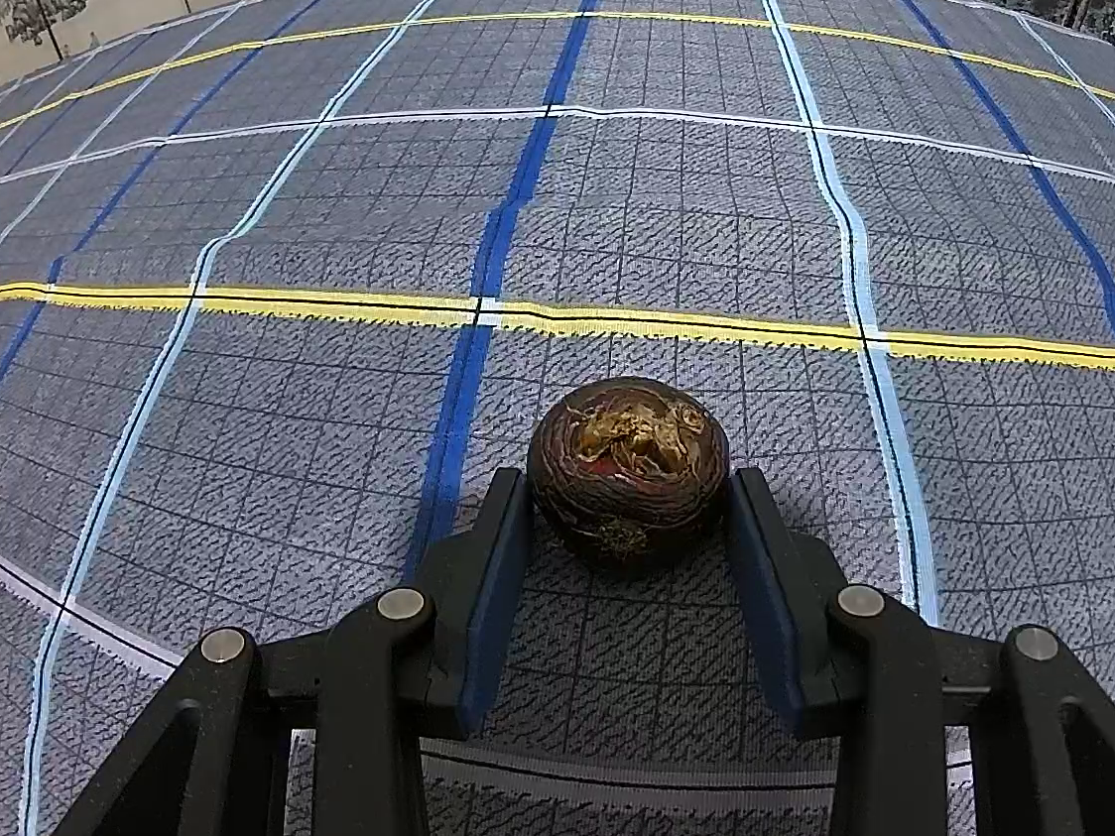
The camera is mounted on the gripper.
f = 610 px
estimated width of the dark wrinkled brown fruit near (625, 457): 4cm
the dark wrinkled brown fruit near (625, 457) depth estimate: 11cm
